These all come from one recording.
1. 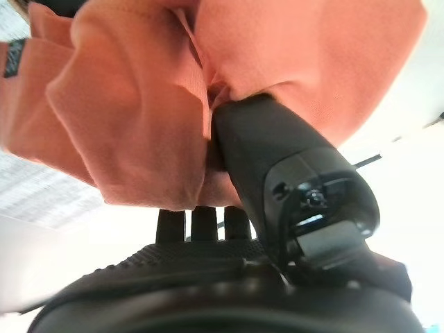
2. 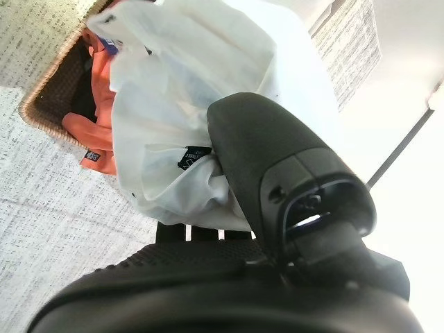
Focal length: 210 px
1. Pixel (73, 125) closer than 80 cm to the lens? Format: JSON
{"result": true}
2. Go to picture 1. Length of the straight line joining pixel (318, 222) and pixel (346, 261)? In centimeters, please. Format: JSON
{"result_cm": 1.0}
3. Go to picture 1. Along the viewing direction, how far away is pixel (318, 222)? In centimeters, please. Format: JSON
{"result_cm": 5.0}
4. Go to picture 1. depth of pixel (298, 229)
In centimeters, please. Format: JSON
{"result_cm": 5.0}
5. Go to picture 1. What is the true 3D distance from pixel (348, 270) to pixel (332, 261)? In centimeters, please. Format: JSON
{"result_cm": 0.4}
